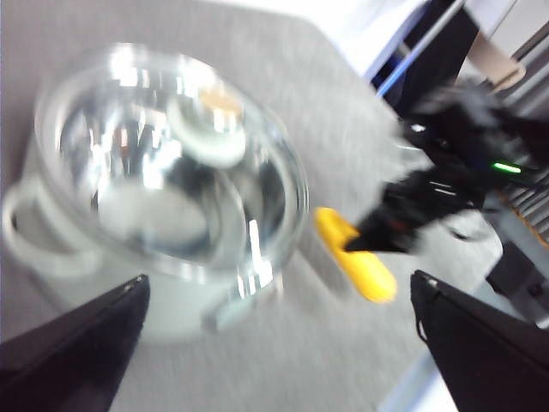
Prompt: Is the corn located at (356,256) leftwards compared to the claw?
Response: No

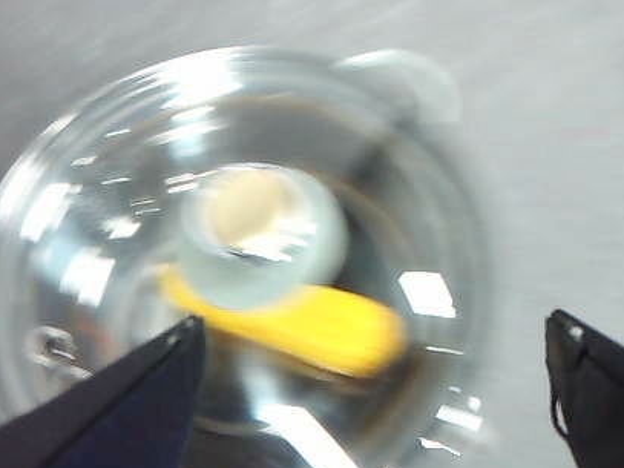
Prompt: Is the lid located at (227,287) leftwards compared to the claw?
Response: Yes

